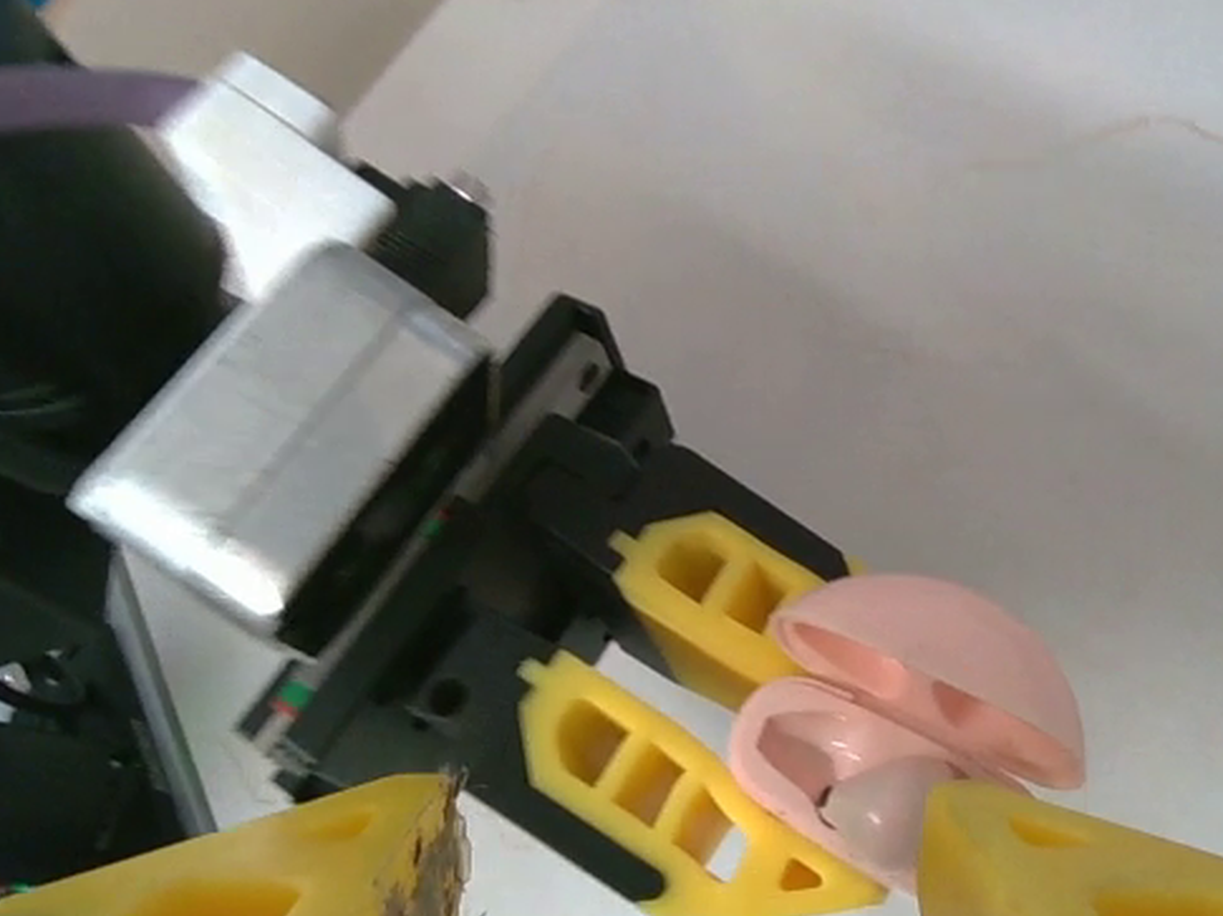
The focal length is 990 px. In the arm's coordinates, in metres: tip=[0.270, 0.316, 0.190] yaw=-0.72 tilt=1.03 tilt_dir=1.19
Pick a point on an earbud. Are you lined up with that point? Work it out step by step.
Earbud: at (878, 813)
Where the gripper would land, going straight down: (876, 870)
Offset right in the picture: about 0.002 m
Offset up in the picture: about 0.007 m
Picture right, in the arm's axes = (cos(yaw), sin(yaw)) = (cos(-0.72), sin(-0.72)) = (0.752, -0.659)
Picture up, in the arm's axes = (-sin(yaw), cos(yaw)) = (0.659, 0.752)
Move = offset right * picture right + offset up * picture up = 0.002 * (0.752, -0.659) + 0.007 * (0.659, 0.752) = (0.006, 0.004) m
Goal = tip + move = (0.270, 0.316) + (0.006, 0.004) = (0.276, 0.320) m
Length of the move = sqrt(0.006^2 + 0.004^2) = 0.007 m
Lined up (within 0.02 m)? 0.007 < 0.02, so yes
